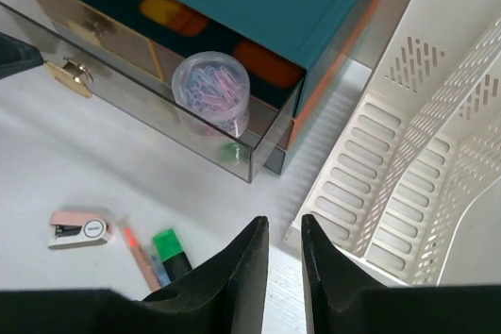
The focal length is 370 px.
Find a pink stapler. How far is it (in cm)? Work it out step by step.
Position in the image: (76, 228)
Endpoints: (55, 230), (110, 230)
Size in pixels = 110 - 55 = 55 px
Physical size ≈ 5.9 cm
Distance = focal length · physical size / size in pixels = 370 · 5.9 / 55 = 39.7 cm
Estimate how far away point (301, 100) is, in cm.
32.2
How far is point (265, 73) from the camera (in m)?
0.36
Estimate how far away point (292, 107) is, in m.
0.31
